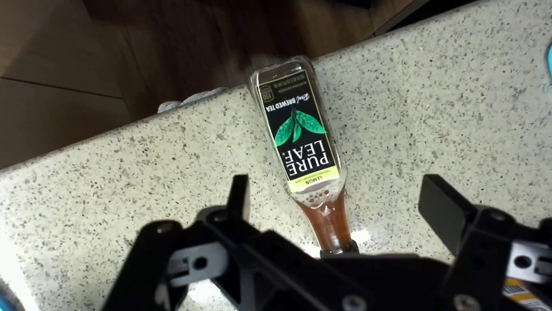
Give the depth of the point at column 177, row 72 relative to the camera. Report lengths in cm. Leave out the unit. 115.1
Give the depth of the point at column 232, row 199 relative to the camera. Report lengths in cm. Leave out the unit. 13.1
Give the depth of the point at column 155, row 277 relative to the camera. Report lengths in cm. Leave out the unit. 8.5
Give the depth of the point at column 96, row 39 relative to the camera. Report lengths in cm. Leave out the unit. 105.3
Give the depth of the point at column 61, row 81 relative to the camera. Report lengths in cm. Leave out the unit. 75.3
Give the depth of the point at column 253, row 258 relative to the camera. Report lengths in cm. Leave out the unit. 8.9
